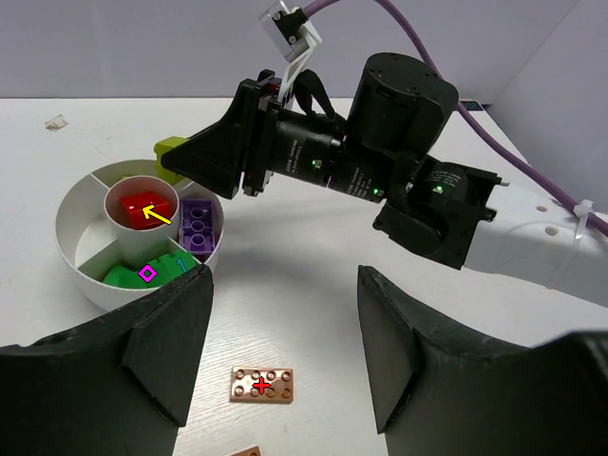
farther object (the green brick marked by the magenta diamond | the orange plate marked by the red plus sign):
orange plate
